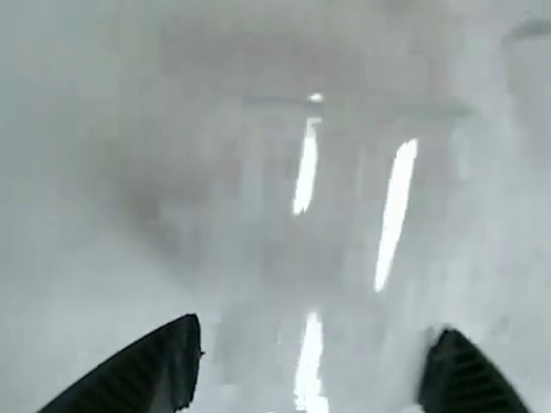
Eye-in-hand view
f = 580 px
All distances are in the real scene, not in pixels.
[request] How far is the spot at (189, 268) from the spot at (268, 58)? Tell me briefly.
[reply] The distance is about 0.053m.
[request] Depth estimate for the spot at (268, 58), please. Tell me briefly.
[reply] Roughly 0.133m from the viewpoint.
[request] Where along the depth axis is the spot at (189, 268), counting from the camera? Tell me briefly.
[reply] Approximately 0.143m.
[request] how far away is the spot at (252, 317) from the camera in this shot
Tell me briefly.
[reply] It's roughly 0.150m from the lens.
[request] Work out how far the spot at (119, 236) is from the camera's viewpoint. Tell me briefly.
[reply] Estimated at 0.137m.
[request] Please compute the straight-line distance between the spot at (218, 187) and the spot at (117, 196). Tell me briefly.
[reply] About 0.024m.
[request] What's the depth to the spot at (218, 187)? Tell me briefly.
[reply] Depth: 0.139m.
[request] what is distance of the spot at (3, 301) to the camera
Tell me briefly.
[reply] 0.136m.
